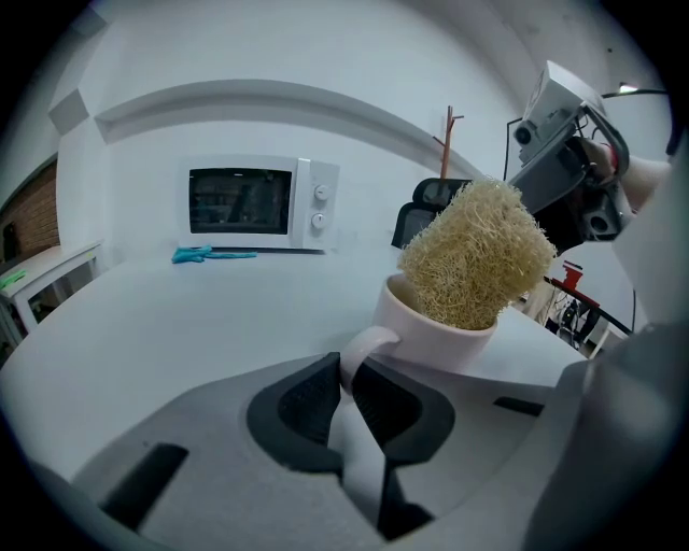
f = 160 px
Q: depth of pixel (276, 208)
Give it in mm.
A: 381 mm
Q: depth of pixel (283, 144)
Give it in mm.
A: 653 mm
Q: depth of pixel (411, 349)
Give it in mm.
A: 99 mm
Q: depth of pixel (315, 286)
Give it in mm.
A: 289 mm
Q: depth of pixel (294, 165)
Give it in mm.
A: 347 mm
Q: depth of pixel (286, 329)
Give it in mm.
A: 178 mm
